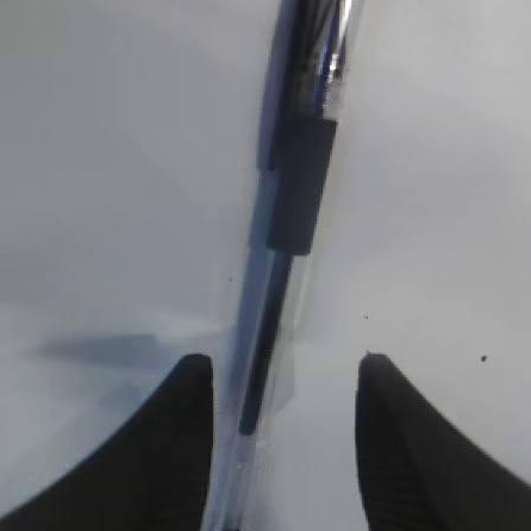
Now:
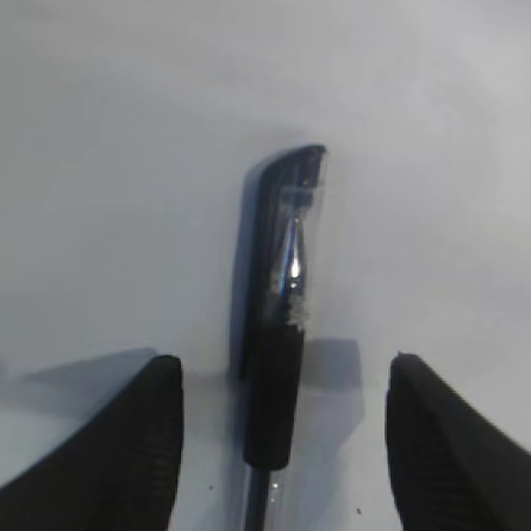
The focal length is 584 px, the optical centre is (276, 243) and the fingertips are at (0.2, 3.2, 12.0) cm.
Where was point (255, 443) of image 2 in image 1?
[281, 228]
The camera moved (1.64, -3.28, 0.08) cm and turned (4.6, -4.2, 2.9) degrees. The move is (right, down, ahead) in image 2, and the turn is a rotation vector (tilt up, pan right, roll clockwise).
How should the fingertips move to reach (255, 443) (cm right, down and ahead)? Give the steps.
Match in image 1: (281, 228)
Lens distortion: small
Without the rotation = (281, 228) rotated by (-4.6, 4.2, -2.9) degrees = (324, 274)
Shift in y = 274 - 443 = -169 px
Pixels from centre = 274 - 243 = 31 px
Depth = (focal length * move down - pixels from centre * move ahead) / shift = (584 * (-3.28) - 31 * 0.08) / (-169) = (-1915.52 - 2.48) / (-169) = -1918 / (-169) = 11.3 cm
Right of the camera = (x - centre x) * depth / focal length = (255 - 276) * 11.3 / 584 = -0.4 cm
Down from the camera = (y - centre y) * depth / focal length = (443 - 243) * 11.3 / 584 = 3.9 cm
Offset = (right, down, depth) - fingertips = (-0.4, 3.9, 11.3) - (0.2, 3.2, 12.0) = (-0.6, 0.7, -0.7) cm
Between the fingers? yes
